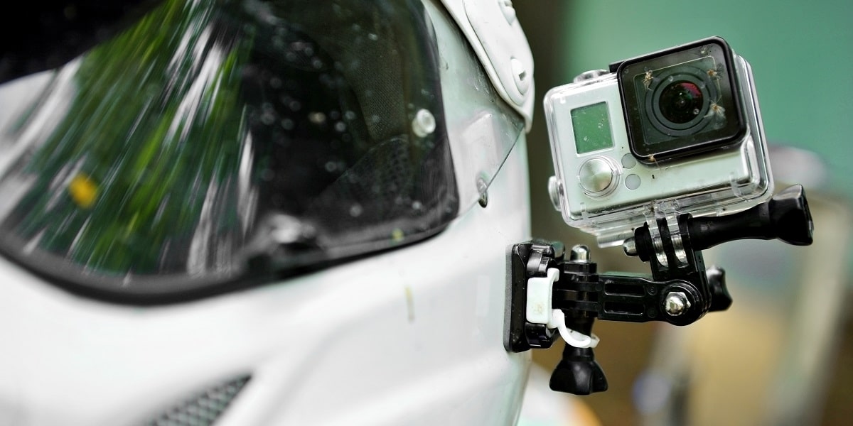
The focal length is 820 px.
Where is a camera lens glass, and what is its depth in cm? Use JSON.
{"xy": [682, 101], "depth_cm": 24.5}
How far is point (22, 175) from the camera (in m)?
0.206
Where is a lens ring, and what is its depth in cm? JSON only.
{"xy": [681, 122], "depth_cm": 24.5}
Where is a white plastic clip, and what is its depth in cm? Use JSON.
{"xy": [551, 314], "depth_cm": 25.8}
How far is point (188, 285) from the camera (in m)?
0.200
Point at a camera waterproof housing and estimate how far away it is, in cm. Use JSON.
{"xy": [657, 140], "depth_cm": 24.8}
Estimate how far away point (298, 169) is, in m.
0.218
